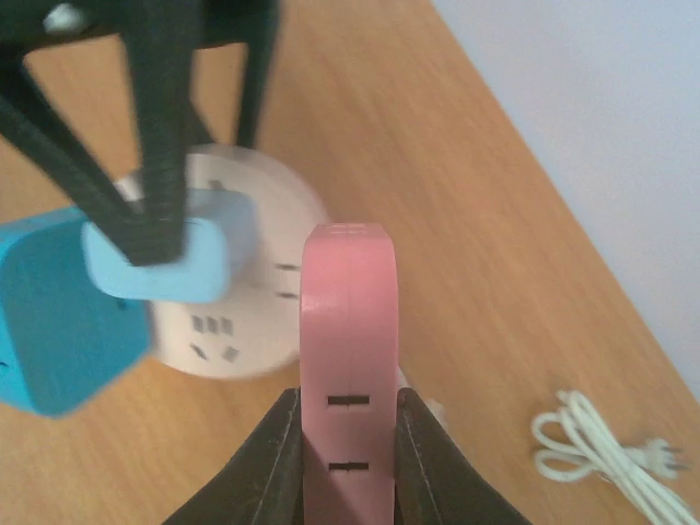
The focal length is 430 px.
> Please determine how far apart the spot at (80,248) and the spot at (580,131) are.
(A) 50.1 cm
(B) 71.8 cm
A
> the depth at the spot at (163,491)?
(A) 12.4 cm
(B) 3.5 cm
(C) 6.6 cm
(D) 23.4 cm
D
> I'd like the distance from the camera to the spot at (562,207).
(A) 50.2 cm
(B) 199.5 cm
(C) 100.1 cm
A
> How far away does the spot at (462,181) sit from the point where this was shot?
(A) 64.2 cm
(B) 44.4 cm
B
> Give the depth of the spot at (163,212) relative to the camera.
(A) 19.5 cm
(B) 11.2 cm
B
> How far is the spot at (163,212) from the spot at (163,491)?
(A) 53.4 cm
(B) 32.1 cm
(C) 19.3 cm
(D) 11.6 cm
C
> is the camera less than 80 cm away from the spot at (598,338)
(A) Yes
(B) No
A
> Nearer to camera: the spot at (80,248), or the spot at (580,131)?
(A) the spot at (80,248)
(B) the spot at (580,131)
A
